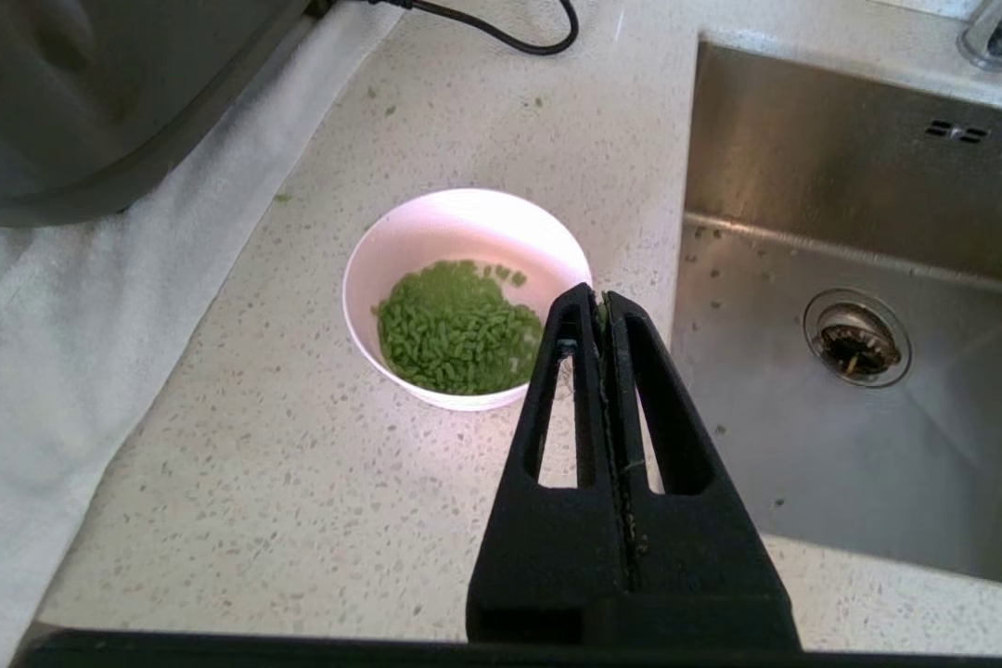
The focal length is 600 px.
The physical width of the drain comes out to 10.6 cm.
